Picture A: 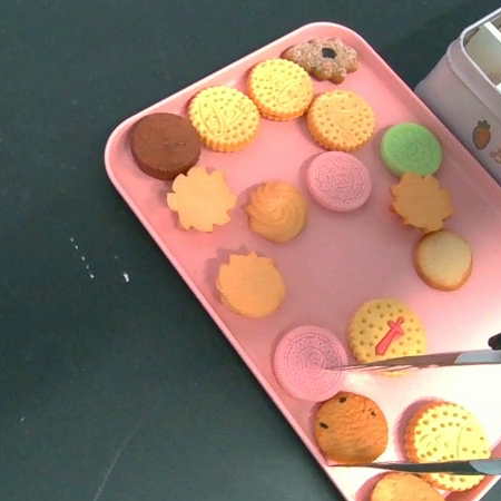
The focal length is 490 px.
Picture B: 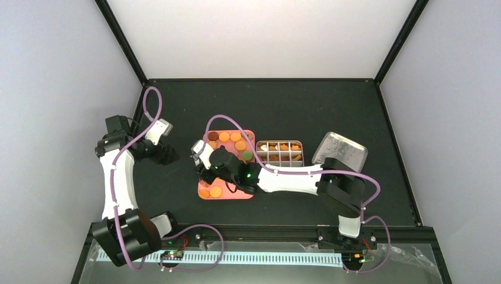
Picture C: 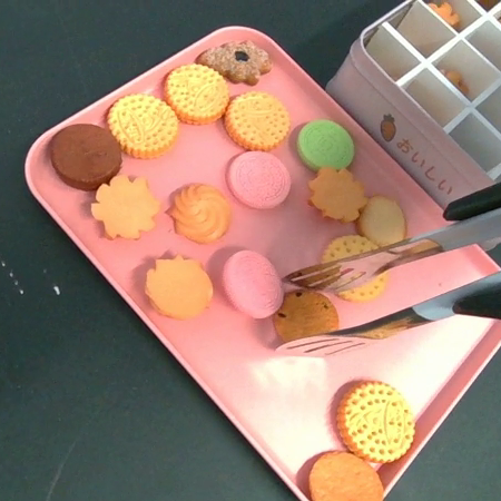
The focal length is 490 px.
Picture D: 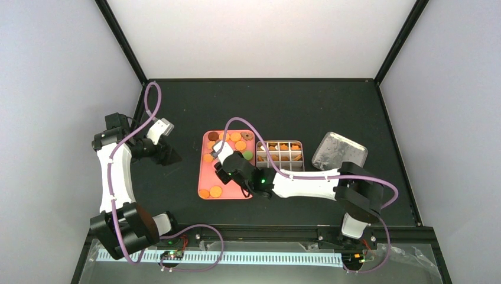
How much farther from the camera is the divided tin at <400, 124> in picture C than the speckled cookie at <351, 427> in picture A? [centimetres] 6.8cm.
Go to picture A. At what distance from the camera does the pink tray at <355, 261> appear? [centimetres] 31.3cm.
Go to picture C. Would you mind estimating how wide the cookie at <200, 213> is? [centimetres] 4.0cm.
